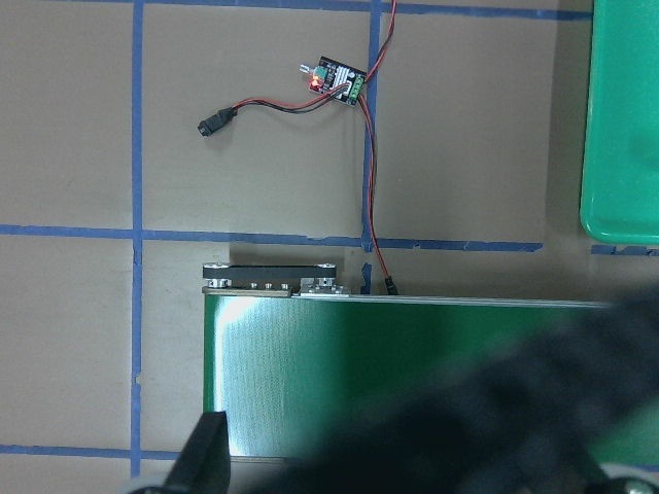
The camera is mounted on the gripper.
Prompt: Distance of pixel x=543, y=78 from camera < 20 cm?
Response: no

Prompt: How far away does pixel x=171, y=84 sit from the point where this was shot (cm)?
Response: I'd say 48.8 cm.

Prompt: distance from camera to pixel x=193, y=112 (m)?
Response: Roughly 0.490 m.

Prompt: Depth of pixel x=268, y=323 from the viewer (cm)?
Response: Depth: 43.4 cm.

